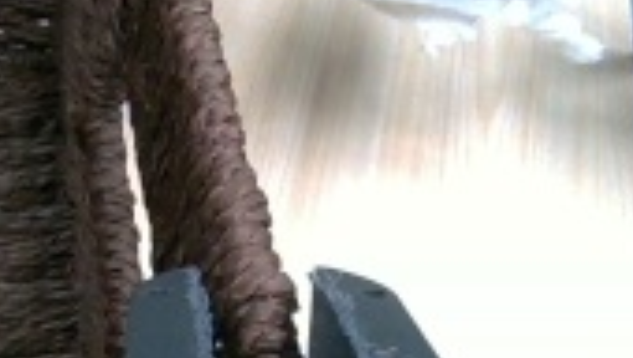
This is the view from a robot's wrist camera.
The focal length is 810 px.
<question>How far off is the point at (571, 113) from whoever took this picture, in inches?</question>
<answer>13.7 inches</answer>
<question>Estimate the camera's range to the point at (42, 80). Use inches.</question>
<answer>9.8 inches</answer>
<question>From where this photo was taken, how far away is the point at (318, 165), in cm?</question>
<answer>28.8 centimetres</answer>
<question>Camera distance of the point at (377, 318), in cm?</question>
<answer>9.2 centimetres</answer>
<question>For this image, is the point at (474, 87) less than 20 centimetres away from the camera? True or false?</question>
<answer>false</answer>
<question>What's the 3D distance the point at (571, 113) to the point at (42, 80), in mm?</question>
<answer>211 millimetres</answer>
